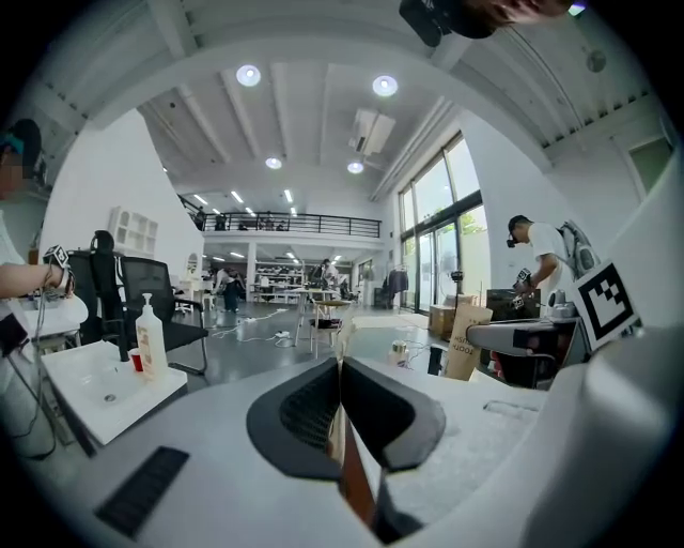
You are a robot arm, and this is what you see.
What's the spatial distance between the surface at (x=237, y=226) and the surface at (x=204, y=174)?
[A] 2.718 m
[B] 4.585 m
A
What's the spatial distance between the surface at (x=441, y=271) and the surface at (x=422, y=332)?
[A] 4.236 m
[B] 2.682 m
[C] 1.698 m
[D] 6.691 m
C
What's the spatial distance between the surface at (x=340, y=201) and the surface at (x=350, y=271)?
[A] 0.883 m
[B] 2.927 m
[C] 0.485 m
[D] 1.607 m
B
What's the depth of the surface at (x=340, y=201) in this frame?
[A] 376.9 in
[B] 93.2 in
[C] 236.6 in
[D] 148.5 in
C
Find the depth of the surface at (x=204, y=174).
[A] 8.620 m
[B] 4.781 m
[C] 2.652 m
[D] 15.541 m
B
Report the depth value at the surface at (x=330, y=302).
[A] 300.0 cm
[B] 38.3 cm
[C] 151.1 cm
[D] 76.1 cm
C
